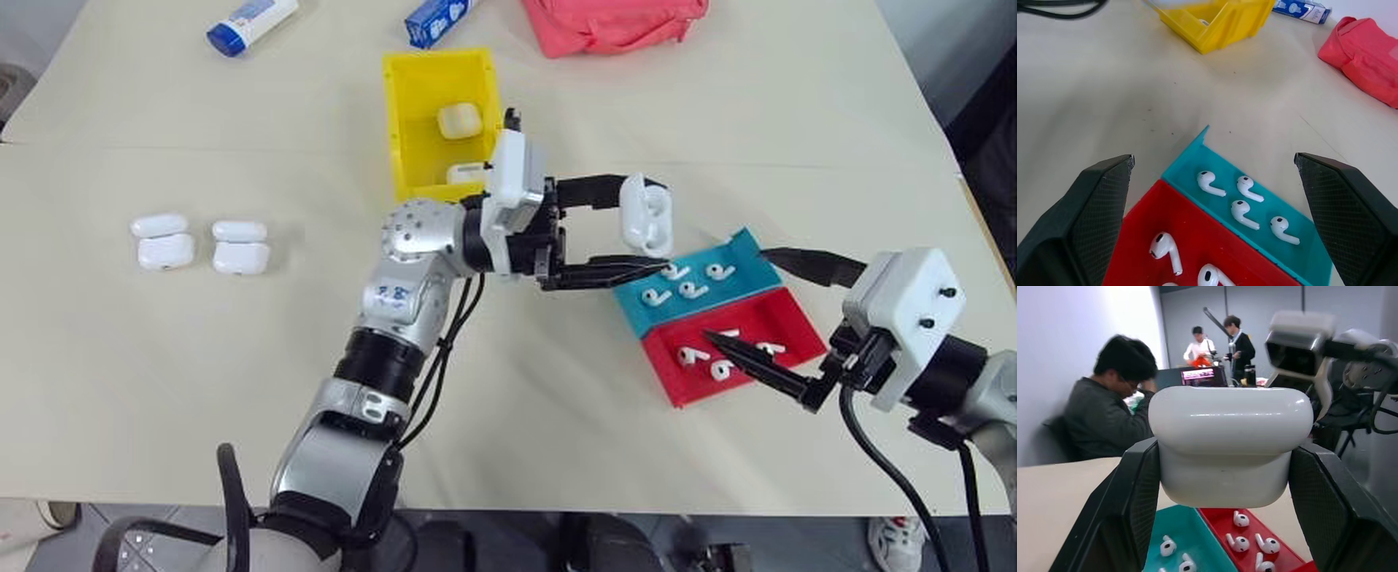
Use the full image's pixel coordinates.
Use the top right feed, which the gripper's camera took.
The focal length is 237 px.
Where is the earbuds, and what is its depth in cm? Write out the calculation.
Pixel: (1246, 206)
Edge pixels: (1236, 200), (1250, 228)
Size in the image = √((1250 - 1236)² + (228 - 200)²) = 31 px
Physical size ≈ 2.7 cm
Depth = focal length × physical size / size in the image = 237 × 2.7 / 31 = 20.6 cm
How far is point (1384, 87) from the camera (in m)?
0.421
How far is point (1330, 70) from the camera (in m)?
0.446
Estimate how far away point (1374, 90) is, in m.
0.429
